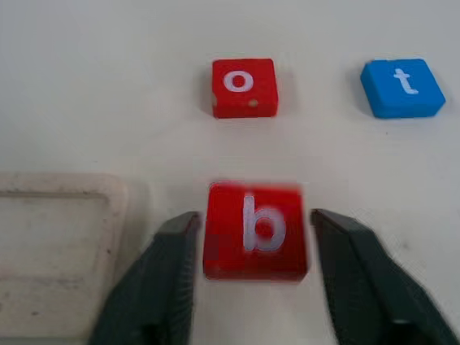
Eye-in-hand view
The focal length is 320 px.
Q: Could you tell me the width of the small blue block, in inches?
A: about 1.4 inches
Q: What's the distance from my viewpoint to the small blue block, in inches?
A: about 6.1 inches
